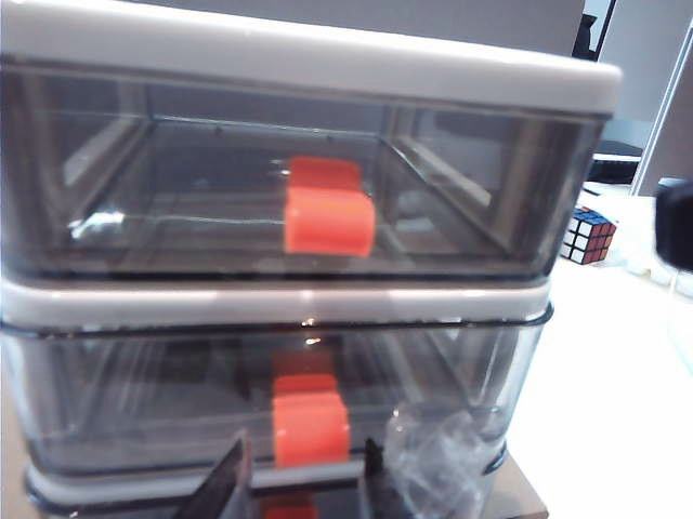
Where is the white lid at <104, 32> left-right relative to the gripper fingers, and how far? It's 34 mm left.
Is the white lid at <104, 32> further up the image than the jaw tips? Yes.
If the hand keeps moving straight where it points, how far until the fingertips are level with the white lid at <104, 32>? The white lid at <104, 32> is 29 mm ahead.
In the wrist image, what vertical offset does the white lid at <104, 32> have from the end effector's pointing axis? Jog 72 mm up.
